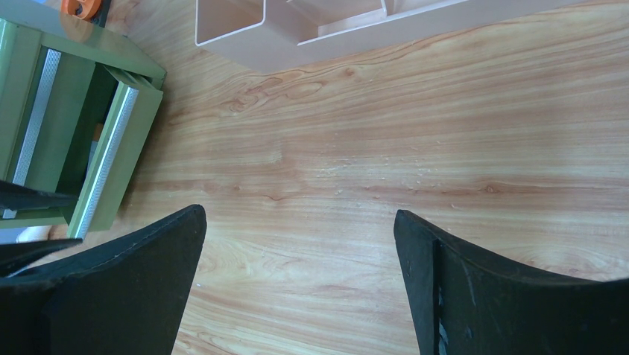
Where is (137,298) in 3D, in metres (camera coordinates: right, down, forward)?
(-0.051, 0.035, 0.091)

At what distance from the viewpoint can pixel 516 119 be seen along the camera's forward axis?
0.229 meters

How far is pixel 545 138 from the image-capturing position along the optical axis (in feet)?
0.720

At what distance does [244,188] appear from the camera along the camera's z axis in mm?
369

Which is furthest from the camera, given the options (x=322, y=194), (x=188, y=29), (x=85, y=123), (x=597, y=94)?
(x=85, y=123)

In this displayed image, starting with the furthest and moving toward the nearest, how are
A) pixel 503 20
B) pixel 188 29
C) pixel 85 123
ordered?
pixel 85 123
pixel 188 29
pixel 503 20

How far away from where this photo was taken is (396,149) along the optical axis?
27.6cm

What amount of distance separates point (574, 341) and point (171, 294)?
11.2cm

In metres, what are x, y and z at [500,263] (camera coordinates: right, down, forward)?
(0.048, 0.022, 0.082)

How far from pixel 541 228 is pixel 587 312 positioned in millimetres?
207

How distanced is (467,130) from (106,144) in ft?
1.360

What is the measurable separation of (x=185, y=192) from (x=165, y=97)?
148 millimetres

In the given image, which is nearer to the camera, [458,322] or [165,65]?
[458,322]

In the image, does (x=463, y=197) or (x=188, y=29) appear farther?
(x=188, y=29)

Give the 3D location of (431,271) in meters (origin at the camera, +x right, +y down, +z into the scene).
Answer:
(0.037, 0.030, 0.101)

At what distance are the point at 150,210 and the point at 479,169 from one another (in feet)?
1.435

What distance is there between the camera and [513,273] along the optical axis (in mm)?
72

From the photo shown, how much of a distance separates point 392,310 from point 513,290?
0.234m

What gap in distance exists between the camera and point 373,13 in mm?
279

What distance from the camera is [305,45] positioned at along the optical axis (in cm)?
28.2

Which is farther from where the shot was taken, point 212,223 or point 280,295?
point 212,223

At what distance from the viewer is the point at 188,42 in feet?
1.432

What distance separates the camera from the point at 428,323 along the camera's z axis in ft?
0.344
